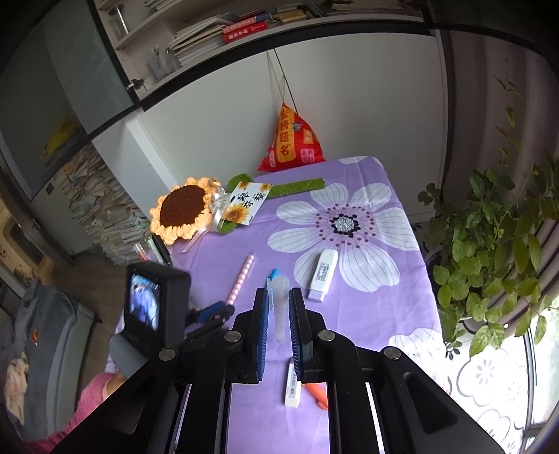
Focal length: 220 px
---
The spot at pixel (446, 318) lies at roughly 36.2 cm from the camera.
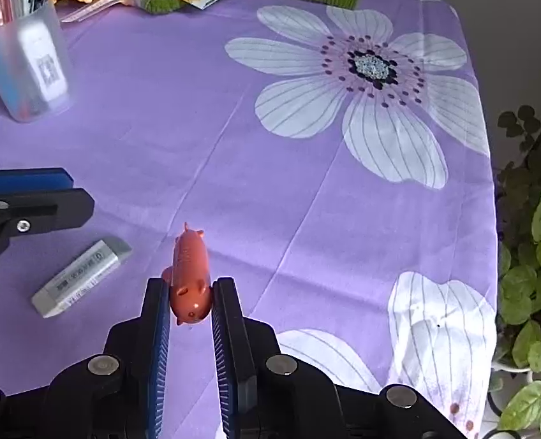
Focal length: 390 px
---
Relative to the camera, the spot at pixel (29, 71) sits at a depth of 23.6 cm.
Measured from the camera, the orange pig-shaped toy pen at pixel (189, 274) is 12.4 cm away.
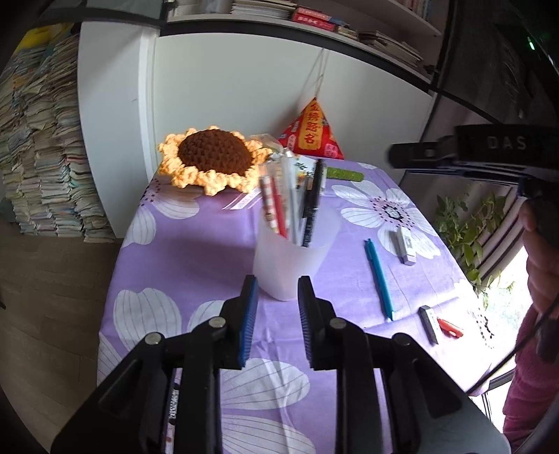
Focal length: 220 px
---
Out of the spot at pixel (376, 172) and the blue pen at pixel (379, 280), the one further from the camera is the spot at pixel (376, 172).
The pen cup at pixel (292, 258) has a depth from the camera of 17.9 cm.
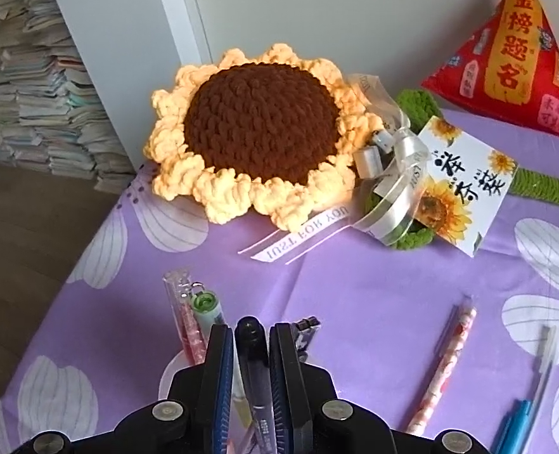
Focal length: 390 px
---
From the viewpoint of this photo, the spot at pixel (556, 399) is 20.0 cm away.
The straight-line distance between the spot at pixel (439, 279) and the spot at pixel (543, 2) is 44.8 cm.
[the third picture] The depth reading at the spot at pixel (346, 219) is 35.9 cm.
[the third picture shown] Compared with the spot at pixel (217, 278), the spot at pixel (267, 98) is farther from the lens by 33.5 cm.
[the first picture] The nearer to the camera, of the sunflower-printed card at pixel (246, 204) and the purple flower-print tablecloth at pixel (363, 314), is the purple flower-print tablecloth.
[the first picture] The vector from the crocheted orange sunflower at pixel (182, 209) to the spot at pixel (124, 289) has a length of 127.3 cm.
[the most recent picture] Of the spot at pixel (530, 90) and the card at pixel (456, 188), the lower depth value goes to the card at pixel (456, 188).
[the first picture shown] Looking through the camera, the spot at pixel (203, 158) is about 71.5 cm away.
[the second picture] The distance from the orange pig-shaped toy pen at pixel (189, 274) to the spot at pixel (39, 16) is 22.6 cm.
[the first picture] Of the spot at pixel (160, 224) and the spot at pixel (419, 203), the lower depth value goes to the spot at pixel (160, 224).
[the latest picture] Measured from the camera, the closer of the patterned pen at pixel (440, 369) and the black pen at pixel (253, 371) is the black pen.
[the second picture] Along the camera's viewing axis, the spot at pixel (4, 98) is 25.2 cm out.
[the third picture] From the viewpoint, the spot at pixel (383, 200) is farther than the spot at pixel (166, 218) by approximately 15.0 cm.
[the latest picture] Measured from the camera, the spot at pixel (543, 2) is 38.4 cm away.
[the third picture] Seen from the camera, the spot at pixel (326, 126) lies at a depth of 55.2 cm.
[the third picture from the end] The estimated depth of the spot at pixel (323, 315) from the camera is 20.5 cm.
